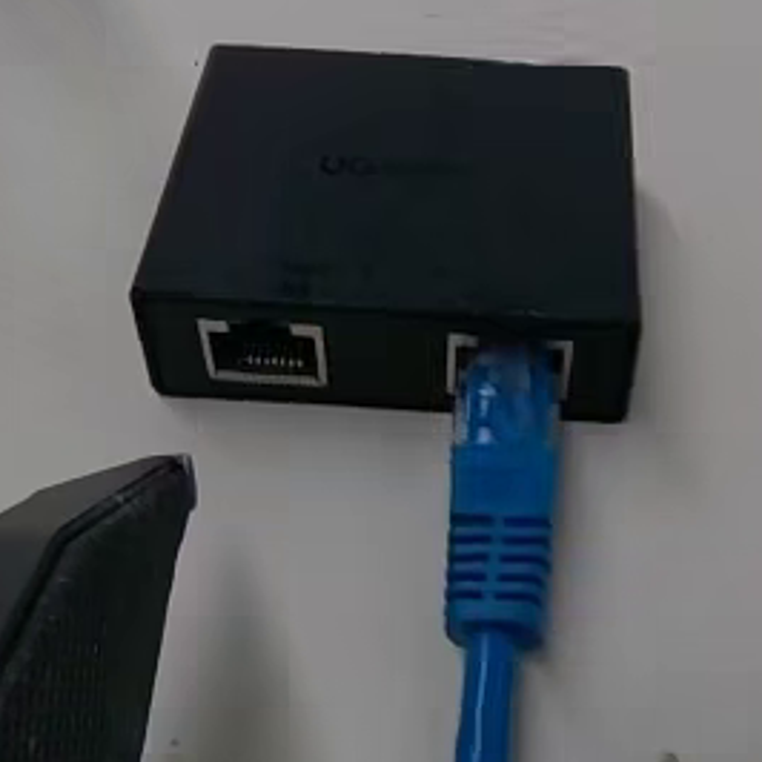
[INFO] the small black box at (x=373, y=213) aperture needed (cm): 5.4
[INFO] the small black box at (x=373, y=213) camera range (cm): 13.0
